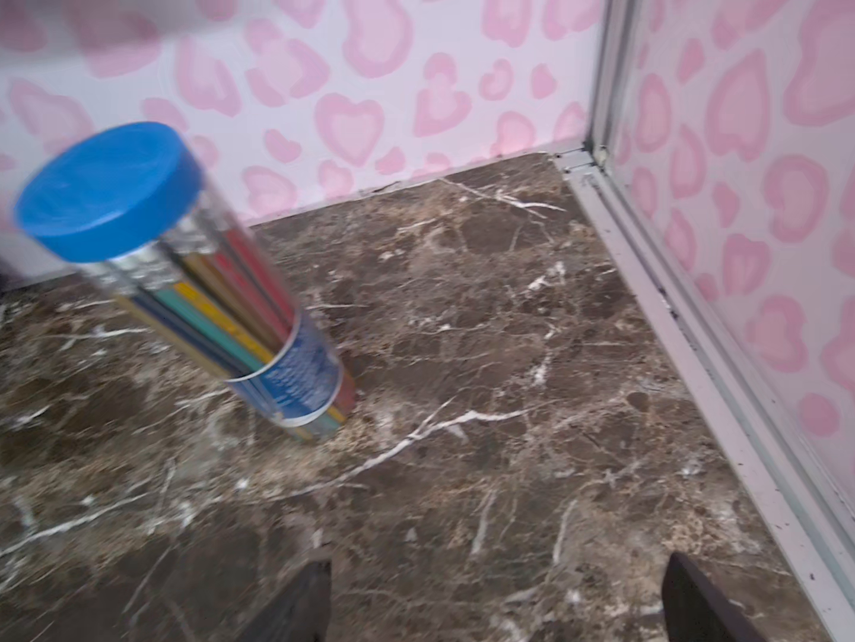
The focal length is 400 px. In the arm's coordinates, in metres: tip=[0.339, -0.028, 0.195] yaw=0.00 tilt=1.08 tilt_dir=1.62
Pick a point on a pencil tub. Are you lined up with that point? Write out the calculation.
Pencil tub: at (121, 204)
Where the gripper would land if lowered vertically: (513, 631)
Error right in the image ≈ -0.137 m
Error up in the image ≈ 0.117 m
Image right, in the arm's axes = (cos(yaw), sin(yaw)) = (cos(0.00), sin(0.00)) = (1.000, 0.000)
Image up, in the arm's axes = (-sin(yaw), cos(yaw)) = (0.000, 1.000)
Move = error right × image right + error up × image up = -0.137 × (1.000, 0.000) + 0.117 × (0.000, 1.000) = (-0.137, 0.117) m
Target = tip + move = (0.339, -0.028) + (-0.137, 0.117) = (0.202, 0.089) m
Length of the move = √((-0.137)² + 0.117²) = 0.180 m
Lined up (within 0.02 m)? 0.180 ≥ 0.02, so no
